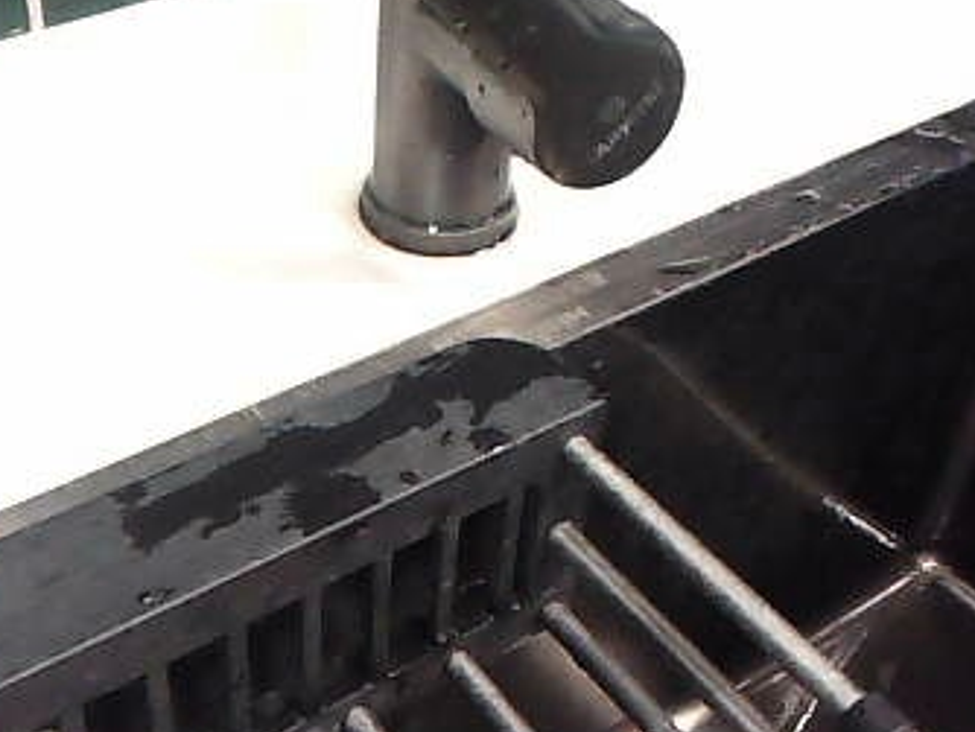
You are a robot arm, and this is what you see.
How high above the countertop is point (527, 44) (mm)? 97 millimetres
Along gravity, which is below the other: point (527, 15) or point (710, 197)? point (710, 197)
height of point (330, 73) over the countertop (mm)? 19 millimetres
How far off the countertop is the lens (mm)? 232 millimetres
